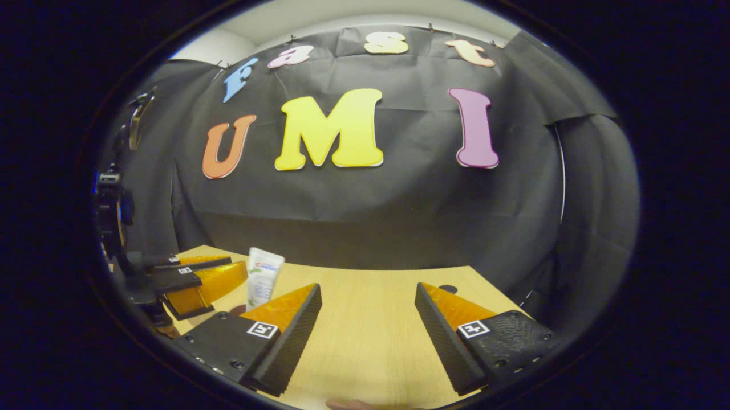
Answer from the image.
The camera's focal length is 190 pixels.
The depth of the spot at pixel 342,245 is 516mm.
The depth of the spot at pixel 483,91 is 402mm.
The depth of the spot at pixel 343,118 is 500mm.
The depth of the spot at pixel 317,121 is 510mm.
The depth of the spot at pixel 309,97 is 512mm.
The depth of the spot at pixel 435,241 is 494mm.
